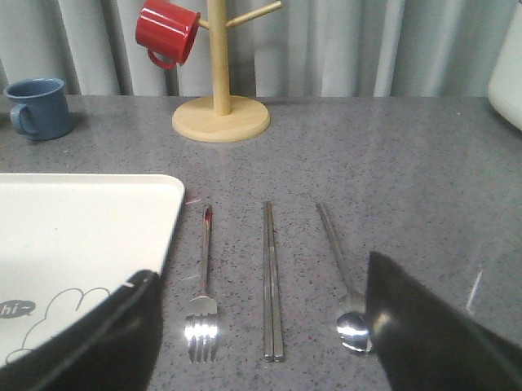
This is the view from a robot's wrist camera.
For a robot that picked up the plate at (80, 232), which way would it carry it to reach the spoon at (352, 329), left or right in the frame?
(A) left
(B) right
(B) right
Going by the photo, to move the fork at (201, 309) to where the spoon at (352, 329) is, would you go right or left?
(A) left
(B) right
(B) right
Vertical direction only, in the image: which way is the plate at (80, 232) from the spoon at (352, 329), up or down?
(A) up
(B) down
(A) up
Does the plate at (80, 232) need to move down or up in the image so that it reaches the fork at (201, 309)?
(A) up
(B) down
(B) down
